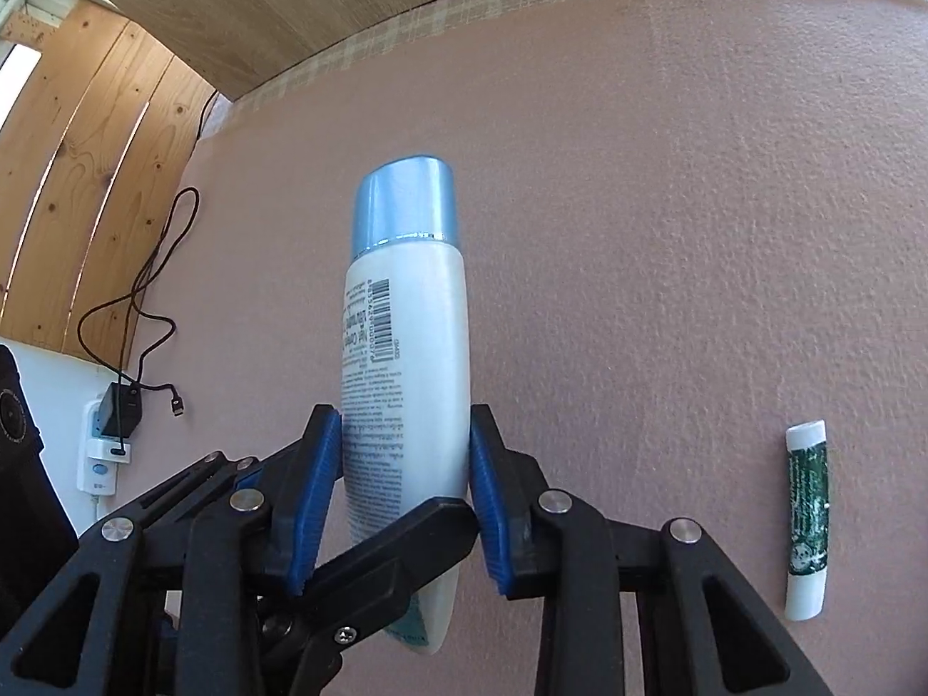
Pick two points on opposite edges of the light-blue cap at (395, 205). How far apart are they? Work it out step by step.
True span ~ 3.0 cm
Endpoints: (354, 210), (454, 200)
Span in pixels = sqrt((454 - 354)**2 + (210 - 200)**2) = 100 px
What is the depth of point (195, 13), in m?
0.351
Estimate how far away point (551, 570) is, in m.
0.063
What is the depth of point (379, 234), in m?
0.120
